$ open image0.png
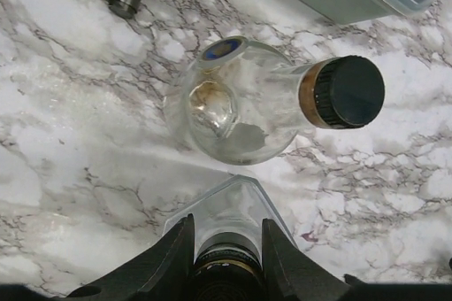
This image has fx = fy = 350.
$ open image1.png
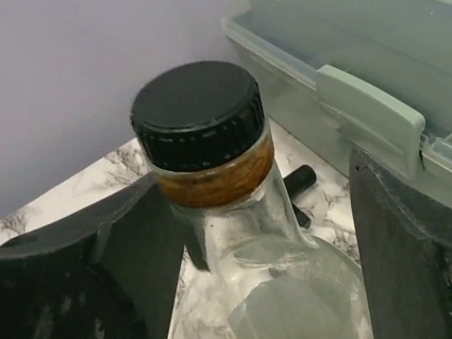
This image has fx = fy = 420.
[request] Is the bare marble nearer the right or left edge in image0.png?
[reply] Left.
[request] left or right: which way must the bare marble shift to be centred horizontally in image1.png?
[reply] Right.
